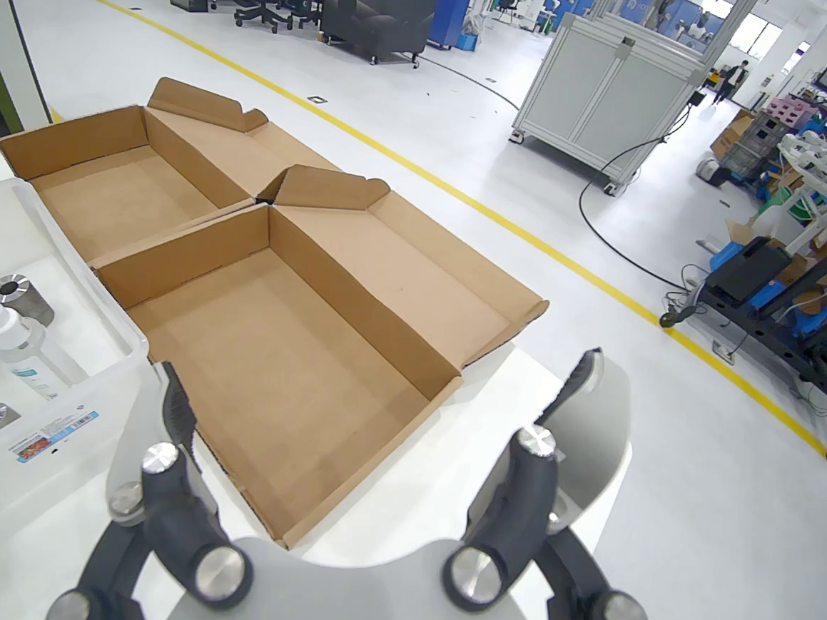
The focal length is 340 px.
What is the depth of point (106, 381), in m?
0.251
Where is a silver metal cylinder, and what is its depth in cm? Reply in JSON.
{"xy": [15, 292], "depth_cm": 32.3}
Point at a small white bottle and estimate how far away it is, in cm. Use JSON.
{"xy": [21, 342], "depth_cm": 24.5}
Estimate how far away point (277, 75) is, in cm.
252.6
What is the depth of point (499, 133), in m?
2.758
